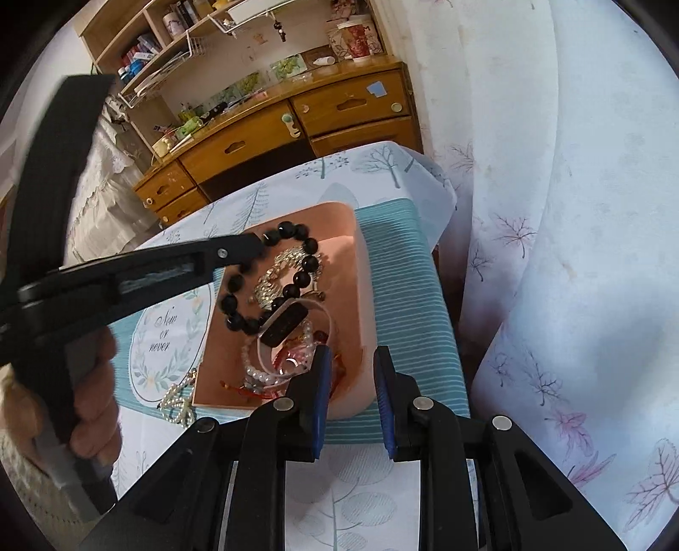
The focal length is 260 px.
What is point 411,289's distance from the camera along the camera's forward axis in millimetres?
206

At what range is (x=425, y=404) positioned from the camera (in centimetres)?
7.5

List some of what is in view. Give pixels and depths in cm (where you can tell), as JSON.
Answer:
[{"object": "teal striped placemat", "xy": [408, 296], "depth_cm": 20.3}, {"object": "pearl bracelet", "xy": [254, 364]}, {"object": "patterned cup", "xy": [354, 40]}, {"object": "pink tray", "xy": [364, 296], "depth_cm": 17.1}, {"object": "black block", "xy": [284, 324], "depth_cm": 19.0}, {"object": "black bead bracelet", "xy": [296, 280]}]

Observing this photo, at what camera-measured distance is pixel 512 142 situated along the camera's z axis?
0.723 feet

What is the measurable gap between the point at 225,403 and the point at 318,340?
0.092 metres

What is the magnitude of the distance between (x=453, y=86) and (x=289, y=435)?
0.497 meters

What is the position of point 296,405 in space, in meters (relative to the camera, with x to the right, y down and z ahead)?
(-0.017, 0.037, 0.077)

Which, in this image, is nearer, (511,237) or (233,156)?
(511,237)

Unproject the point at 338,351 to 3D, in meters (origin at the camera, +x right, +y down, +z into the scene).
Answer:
(-0.009, 0.044, 0.190)

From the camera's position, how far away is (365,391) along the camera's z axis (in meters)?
0.147

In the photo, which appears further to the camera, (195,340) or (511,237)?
(511,237)

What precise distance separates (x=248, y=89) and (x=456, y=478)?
4.960 ft

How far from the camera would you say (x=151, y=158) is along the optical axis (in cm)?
92.6

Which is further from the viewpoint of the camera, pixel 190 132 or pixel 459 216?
pixel 190 132

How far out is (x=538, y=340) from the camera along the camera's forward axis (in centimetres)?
21.4

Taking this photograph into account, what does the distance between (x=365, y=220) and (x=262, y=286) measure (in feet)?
0.409

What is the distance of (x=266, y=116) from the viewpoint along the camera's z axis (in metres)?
0.653

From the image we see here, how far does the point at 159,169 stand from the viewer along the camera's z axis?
756mm
